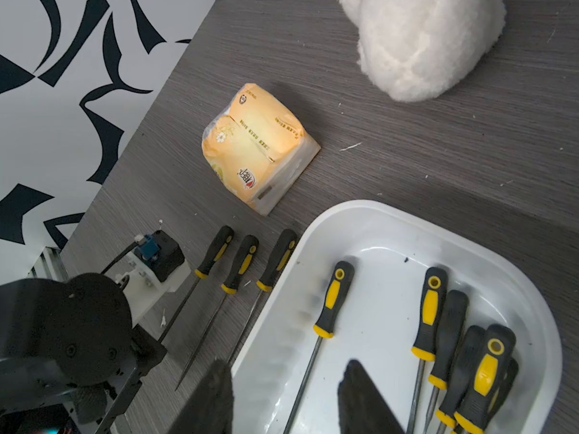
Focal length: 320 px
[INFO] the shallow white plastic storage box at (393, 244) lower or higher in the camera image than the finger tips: Higher
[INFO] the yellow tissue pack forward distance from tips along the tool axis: 0.272 meters
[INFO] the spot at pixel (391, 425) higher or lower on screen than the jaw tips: Lower
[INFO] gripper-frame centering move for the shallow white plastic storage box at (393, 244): 0.083 meters right; 0.070 meters down
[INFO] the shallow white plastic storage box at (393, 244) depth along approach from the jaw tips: 0.159 meters
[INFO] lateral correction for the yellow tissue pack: Left
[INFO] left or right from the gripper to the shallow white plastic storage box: Right
